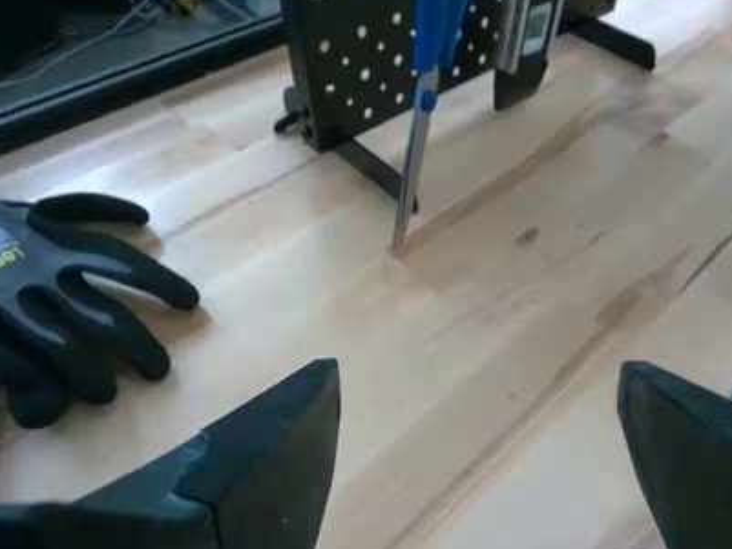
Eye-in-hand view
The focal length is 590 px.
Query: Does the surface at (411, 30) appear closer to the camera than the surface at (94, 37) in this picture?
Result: Yes.
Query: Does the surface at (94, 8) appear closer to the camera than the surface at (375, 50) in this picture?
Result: No.
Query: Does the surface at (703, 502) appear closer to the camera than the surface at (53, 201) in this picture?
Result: Yes.
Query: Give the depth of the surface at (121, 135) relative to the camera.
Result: 413 mm.
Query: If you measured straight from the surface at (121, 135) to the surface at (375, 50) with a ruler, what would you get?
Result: 185 mm.
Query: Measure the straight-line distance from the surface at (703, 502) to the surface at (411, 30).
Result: 328 mm.
